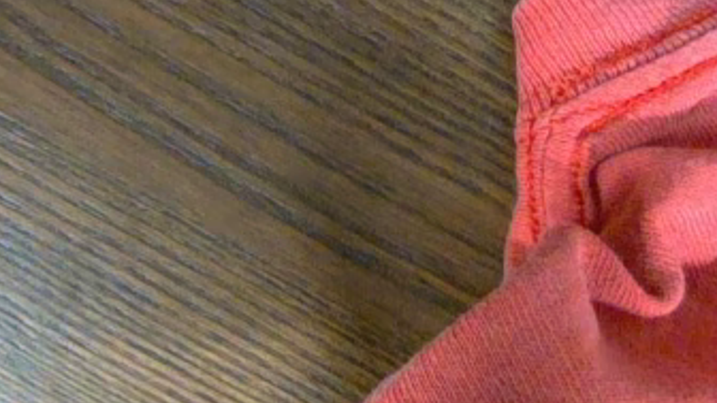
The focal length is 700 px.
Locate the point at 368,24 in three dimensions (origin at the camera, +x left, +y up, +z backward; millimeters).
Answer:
(-2, 30, -118)

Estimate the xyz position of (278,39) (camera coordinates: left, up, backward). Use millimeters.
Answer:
(13, 27, -118)

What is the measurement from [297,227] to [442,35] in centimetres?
4.1

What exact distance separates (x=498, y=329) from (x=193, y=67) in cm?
6.6

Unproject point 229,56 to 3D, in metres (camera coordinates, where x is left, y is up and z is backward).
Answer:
(0.022, 0.025, -0.118)

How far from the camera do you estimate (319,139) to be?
0.388 ft

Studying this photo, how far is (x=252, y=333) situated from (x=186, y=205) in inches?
0.96

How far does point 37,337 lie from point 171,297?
24mm

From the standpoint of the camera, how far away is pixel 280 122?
0.118 meters

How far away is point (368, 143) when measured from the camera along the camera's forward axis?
118 mm

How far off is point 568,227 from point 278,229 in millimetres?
48

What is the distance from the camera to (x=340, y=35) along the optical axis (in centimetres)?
11.8

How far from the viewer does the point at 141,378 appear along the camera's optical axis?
0.387 feet

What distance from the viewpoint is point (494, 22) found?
0.387 ft

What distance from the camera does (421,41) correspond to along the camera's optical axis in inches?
4.65

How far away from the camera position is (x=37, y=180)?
0.118 m

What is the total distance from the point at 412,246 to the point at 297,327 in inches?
0.94

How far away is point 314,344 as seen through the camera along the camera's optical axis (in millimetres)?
118
